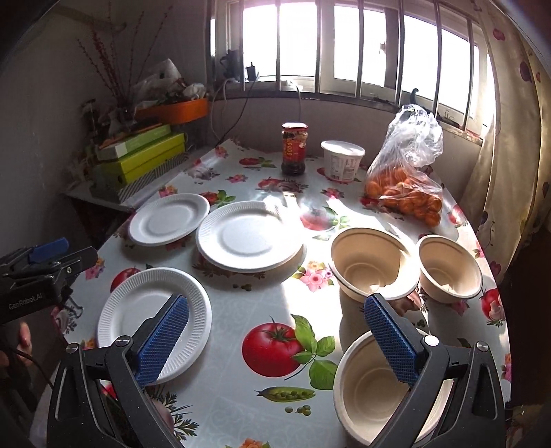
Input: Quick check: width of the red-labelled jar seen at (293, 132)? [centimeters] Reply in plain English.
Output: Side to side, the width of the red-labelled jar seen at (293, 132) is about 5.8 centimeters.
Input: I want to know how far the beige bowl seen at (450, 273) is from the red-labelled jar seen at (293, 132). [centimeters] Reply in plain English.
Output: Straight-line distance, the beige bowl seen at (450, 273) to the red-labelled jar seen at (293, 132): 45.5 centimeters.
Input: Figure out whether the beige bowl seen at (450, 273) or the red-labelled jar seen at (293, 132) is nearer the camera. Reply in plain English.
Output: Measured from the camera, the closer of the red-labelled jar seen at (293, 132) and the beige bowl seen at (450, 273) is the beige bowl.
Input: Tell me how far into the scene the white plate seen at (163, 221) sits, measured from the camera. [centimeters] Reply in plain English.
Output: From the viewpoint of this photo, the white plate seen at (163, 221) is 38.3 centimeters away.
